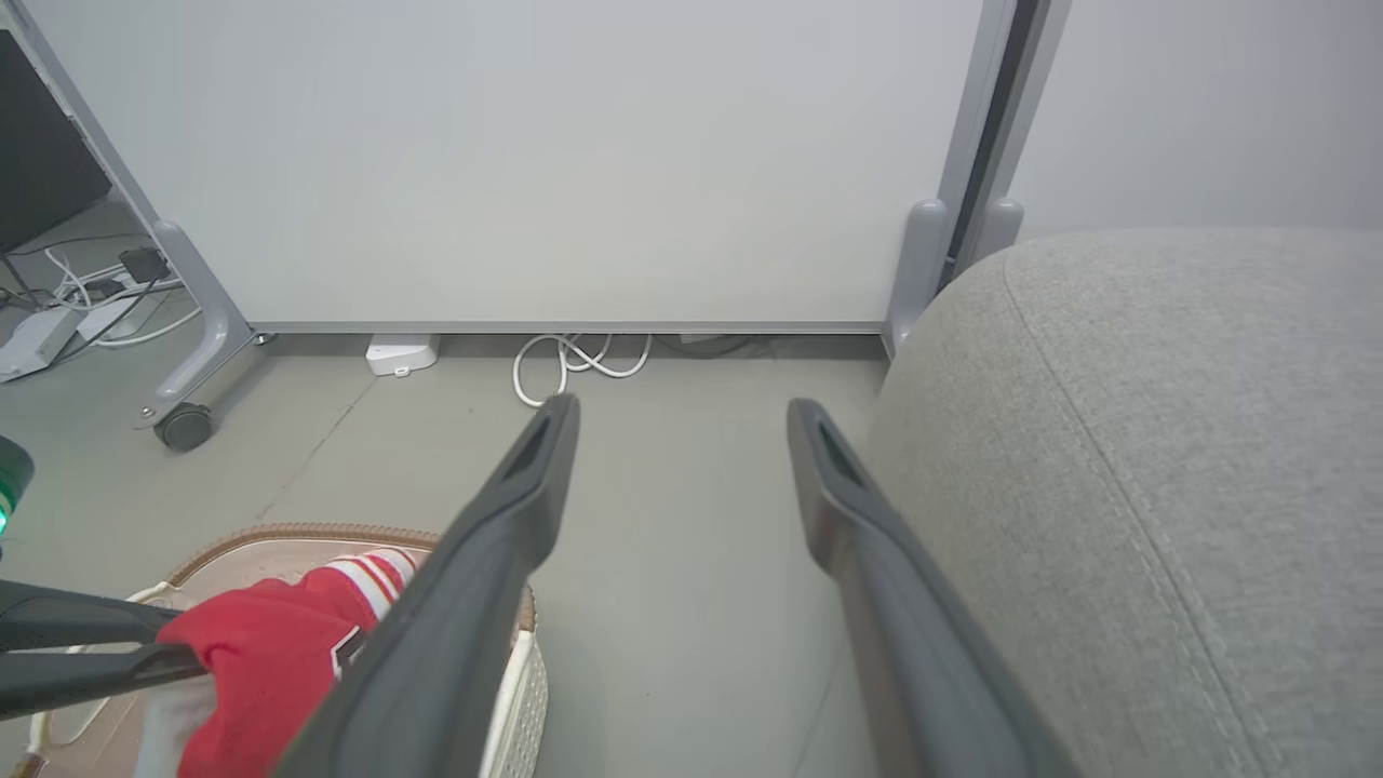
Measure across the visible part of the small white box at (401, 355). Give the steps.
Physical size ≈ 9.9 cm
Edge pixels: (366, 355), (437, 355)
Size in pixels = 437 - 366 = 71 px
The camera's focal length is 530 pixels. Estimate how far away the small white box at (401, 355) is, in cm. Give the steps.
Depth = focal length * physical size / size in pixels = 530 * 9.9 / 71 = 73.9 cm
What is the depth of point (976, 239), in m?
0.588
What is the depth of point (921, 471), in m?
0.287
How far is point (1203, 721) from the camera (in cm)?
12.7
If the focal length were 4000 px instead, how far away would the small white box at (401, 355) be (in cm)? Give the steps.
Depth = focal length * physical size / size in pixels = 4000 * 9.9 / 71 = 557.7 cm
